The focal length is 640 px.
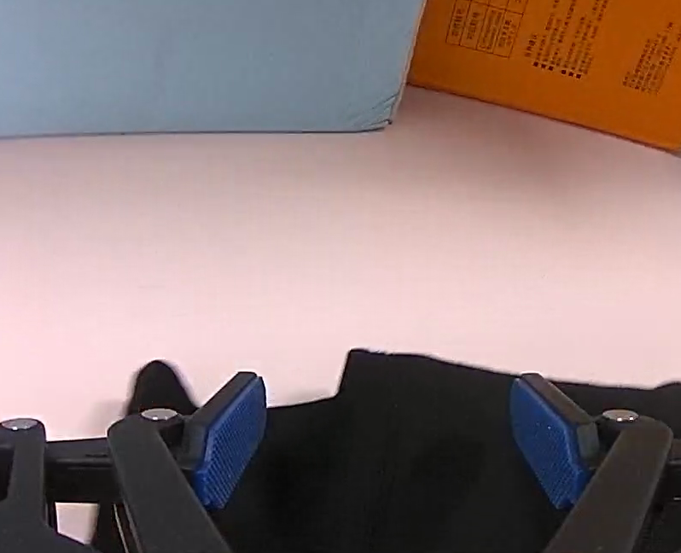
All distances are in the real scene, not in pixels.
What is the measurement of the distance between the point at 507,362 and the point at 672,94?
24.4cm

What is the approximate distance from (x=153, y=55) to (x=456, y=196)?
0.17m

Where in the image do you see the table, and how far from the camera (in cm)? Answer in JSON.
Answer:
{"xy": [299, 259], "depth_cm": 27.5}

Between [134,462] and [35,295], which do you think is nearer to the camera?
[134,462]

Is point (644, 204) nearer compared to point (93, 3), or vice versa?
point (93, 3)

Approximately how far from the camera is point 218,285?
256 mm

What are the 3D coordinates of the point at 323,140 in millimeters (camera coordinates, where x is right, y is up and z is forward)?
(-10, 74, 342)

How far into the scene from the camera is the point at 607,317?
273 mm

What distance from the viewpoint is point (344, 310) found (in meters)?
0.26

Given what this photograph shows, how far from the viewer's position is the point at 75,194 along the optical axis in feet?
0.93

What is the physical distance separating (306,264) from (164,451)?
0.604 feet

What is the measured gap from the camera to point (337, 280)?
0.27 metres

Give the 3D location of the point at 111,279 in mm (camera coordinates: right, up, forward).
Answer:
(-94, -2, 250)

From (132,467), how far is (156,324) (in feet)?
0.51

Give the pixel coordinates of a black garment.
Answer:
(410, 455)

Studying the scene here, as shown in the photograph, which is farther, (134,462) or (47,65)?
(47,65)

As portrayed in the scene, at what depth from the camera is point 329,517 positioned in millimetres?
167

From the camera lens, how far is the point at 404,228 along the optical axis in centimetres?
30.0

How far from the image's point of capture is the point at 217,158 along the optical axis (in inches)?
12.52
